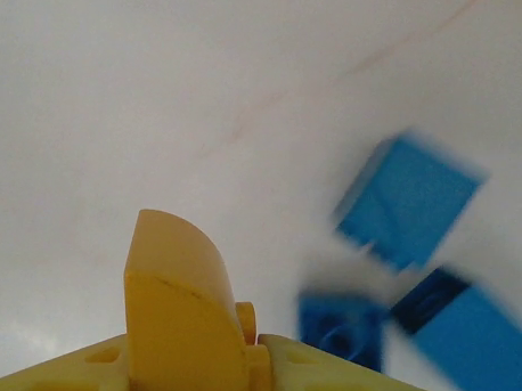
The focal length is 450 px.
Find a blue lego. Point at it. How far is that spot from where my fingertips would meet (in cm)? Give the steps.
Where the fingertips would meet: pixel (202, 356), depth ≈ 9.4 cm
Blue lego: pixel (455, 324), depth ≈ 15.3 cm
Ahead = object depth - fingertip depth = 15.3 - 9.4 = 5.9 cm
Right of the fingertips ≈ 8.8 cm
Down from the fingertips ≈ 1.1 cm
Total distance = √(ahead² + right² + down²) = √(5.9² + 8.8² + 1.1²) = 10.7 cm
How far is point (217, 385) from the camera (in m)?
0.077
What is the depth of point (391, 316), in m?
0.182
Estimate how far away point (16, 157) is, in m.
0.212
